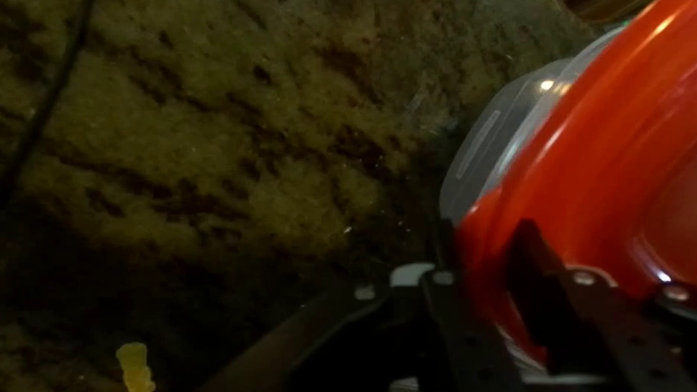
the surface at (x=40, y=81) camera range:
22.6 centimeters.
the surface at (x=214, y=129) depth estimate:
25.3 centimeters.
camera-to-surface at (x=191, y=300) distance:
27.8 centimeters.
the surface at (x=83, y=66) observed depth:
22.9 centimeters.
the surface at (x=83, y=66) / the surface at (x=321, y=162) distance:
11.0 centimeters.
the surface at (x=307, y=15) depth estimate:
24.7 centimeters.
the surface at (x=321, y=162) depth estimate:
27.3 centimeters.
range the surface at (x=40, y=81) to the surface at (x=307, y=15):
11.2 centimeters.
